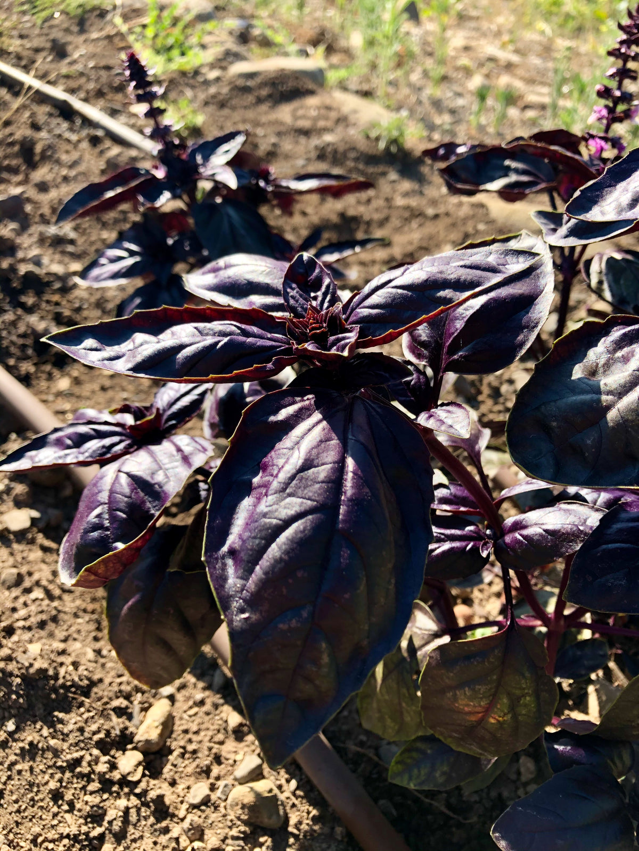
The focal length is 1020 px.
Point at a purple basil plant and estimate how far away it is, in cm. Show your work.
Position in the image: (191, 208)
Edge pixels: (56, 220), (370, 185)
Apparent span = sqrt((370 - 56)^2 + (220 - 185)^2) = 316 px
Real span: about 15.1 cm
Distance = focal length * real span / apparent span = 1020 * 15.1 / 316 = 48.7 cm
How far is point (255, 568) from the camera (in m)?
0.307
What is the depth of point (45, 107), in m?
0.667
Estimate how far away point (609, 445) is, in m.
0.316
